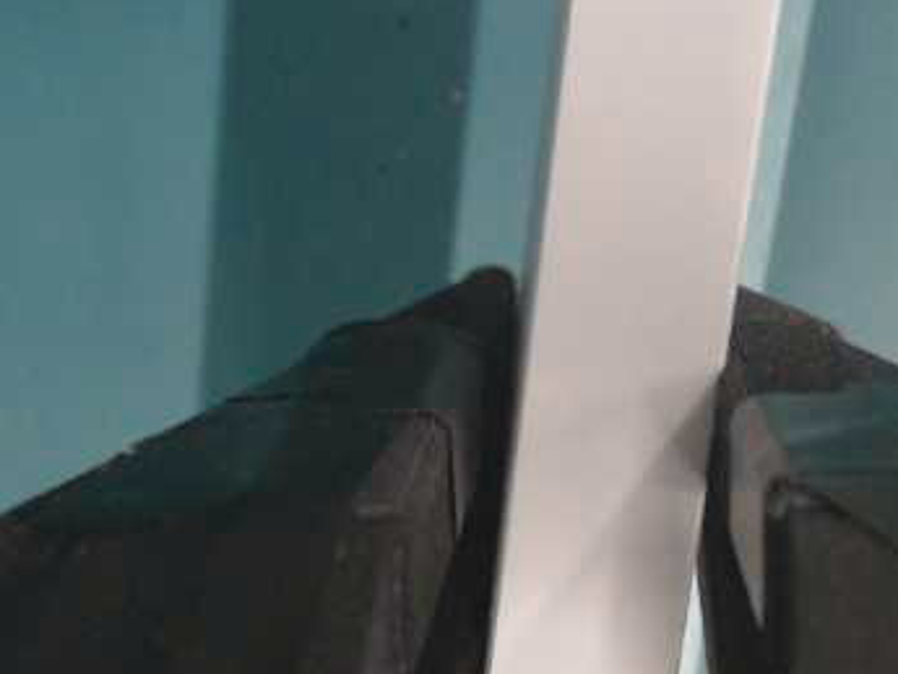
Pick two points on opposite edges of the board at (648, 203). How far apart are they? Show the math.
Actual size ≈ 1.4 cm
Endpoints: (548, 190), (744, 217)
Apparent size = √((744 − 548)² + (217 − 190)²) = 198 px
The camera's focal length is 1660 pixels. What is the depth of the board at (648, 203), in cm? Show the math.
Distance = focal length × actual size ÷ apparent size = 1660 × 1.4 ÷ 198 = 11.7 cm
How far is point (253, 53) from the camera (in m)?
0.209
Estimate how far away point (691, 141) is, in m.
0.115
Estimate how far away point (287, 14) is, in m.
0.208
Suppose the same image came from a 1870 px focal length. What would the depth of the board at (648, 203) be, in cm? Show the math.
Distance = focal length × actual size ÷ apparent size = 1870 × 1.4 ÷ 198 = 13.2 cm
